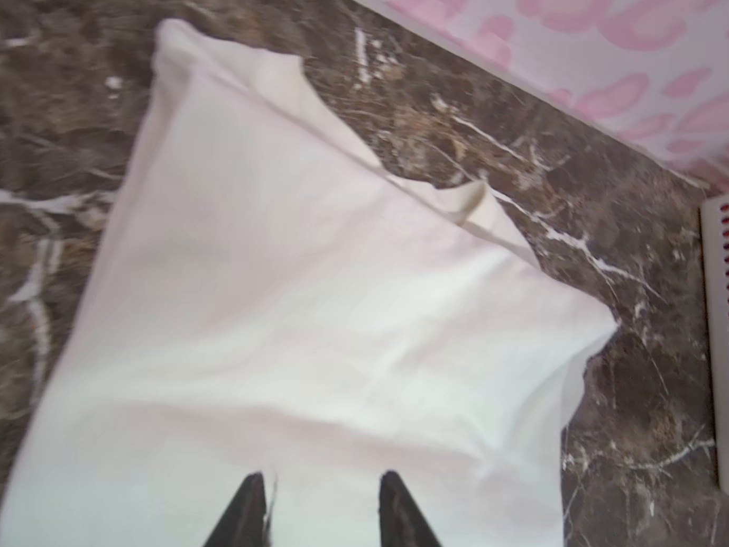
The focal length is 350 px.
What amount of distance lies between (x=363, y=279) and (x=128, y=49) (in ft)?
0.559

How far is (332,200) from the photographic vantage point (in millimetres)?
199

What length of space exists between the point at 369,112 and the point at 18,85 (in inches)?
7.69

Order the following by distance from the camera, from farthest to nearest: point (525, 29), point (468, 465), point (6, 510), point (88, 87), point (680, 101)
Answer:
point (680, 101), point (525, 29), point (468, 465), point (88, 87), point (6, 510)

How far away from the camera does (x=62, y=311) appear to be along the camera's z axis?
0.480 feet

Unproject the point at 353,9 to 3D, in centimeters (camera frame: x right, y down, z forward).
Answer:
(-1.0, -17.6, 26.3)

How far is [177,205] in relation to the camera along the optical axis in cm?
17.0

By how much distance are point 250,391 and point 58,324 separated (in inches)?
3.62

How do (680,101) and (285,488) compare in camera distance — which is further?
(680,101)

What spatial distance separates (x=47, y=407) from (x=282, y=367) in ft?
0.337

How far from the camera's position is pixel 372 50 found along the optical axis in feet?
0.874

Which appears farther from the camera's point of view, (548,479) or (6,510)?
(548,479)

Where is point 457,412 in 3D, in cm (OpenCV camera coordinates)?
(5.7, 8.3, 22.9)

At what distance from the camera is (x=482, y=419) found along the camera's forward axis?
0.777 ft

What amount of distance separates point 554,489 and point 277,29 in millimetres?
348

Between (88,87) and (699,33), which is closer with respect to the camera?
(88,87)

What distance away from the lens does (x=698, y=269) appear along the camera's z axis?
47.0 centimetres

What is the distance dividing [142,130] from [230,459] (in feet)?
0.531

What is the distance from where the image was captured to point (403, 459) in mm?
208

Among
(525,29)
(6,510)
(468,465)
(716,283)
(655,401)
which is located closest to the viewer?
(6,510)

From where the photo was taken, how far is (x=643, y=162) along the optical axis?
1.445ft

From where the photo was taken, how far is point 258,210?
7.20 inches

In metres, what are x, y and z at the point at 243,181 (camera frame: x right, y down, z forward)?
(-0.064, -0.045, 0.180)
